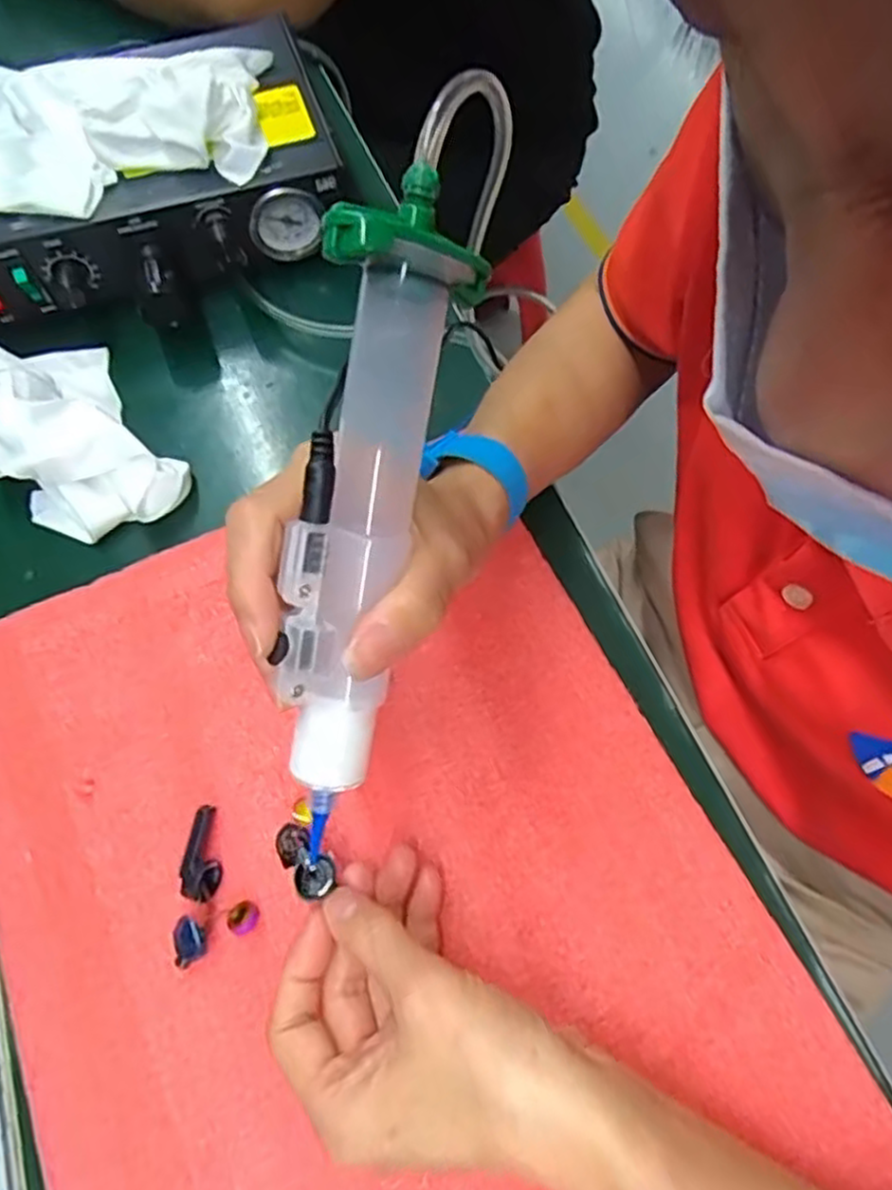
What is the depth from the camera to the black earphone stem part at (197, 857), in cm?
28.9
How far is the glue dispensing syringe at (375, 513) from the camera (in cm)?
20.9
